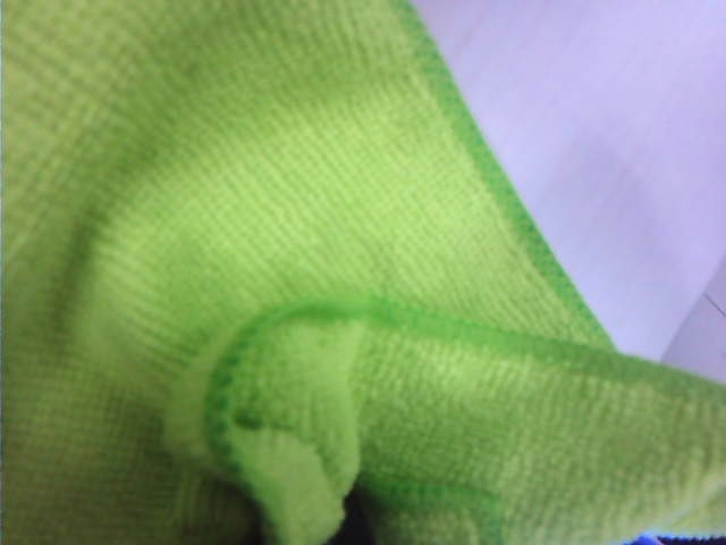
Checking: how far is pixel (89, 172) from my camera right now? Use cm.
Roughly 8.3 cm.
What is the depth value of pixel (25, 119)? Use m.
0.077 m from the camera.
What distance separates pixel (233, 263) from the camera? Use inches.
3.6 in, roughly.
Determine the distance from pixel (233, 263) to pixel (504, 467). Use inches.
It comes to 2.4 in.
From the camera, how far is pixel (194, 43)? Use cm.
The depth is 8.7 cm.
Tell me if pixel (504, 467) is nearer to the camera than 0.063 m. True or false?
false
